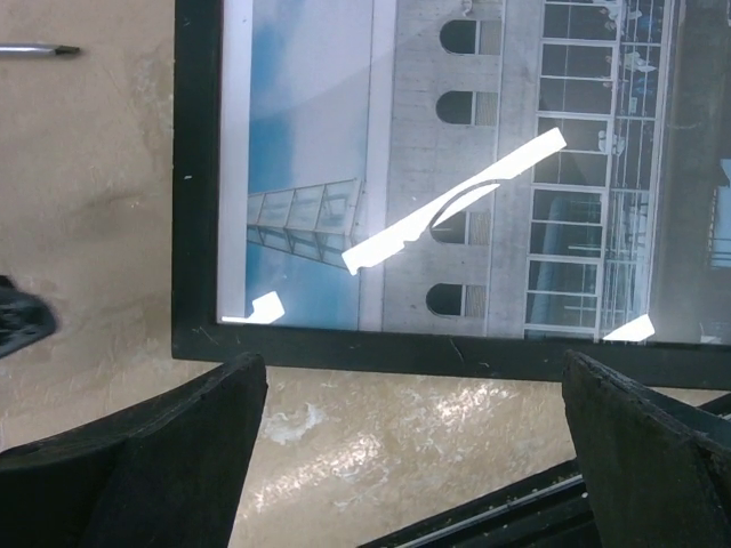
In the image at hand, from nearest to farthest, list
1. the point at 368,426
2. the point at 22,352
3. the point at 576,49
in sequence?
the point at 576,49 → the point at 368,426 → the point at 22,352

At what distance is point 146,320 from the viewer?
0.29 metres

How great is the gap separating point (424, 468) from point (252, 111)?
0.693ft

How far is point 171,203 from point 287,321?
0.272 feet

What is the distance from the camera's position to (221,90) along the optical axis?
0.852 ft

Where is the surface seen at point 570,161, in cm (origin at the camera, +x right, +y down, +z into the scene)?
(10.3, -5.7, 24.1)

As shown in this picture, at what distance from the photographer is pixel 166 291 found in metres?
0.29

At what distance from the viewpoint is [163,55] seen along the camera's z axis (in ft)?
0.91

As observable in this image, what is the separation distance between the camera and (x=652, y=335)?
0.24 meters

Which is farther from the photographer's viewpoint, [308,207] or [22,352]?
[22,352]

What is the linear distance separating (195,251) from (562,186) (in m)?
0.19

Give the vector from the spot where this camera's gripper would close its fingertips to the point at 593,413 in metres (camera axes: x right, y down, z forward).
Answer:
(0.042, 0.006, -0.031)

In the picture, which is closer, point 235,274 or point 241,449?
point 241,449

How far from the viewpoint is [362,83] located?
25.2 cm

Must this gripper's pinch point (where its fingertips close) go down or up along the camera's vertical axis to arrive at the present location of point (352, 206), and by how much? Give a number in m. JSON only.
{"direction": "up", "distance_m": 0.063}

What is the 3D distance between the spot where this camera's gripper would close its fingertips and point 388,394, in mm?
131

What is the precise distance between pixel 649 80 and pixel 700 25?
0.04 m

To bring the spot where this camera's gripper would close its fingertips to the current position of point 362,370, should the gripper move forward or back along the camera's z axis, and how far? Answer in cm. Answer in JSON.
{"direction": "forward", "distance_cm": 10.6}

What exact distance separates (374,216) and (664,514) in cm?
19.4

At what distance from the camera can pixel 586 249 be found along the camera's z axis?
24.2 centimetres

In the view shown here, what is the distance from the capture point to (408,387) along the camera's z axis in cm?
27.0

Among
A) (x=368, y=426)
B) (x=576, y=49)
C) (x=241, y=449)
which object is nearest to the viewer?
(x=241, y=449)

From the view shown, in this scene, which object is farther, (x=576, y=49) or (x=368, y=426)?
(x=368, y=426)

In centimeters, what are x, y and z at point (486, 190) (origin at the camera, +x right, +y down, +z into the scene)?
(6.1, -4.3, 24.7)

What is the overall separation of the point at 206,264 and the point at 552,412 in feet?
0.65

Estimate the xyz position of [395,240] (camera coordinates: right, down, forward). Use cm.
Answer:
(1.6, -1.7, 25.4)

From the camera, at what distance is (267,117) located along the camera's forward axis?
0.851ft
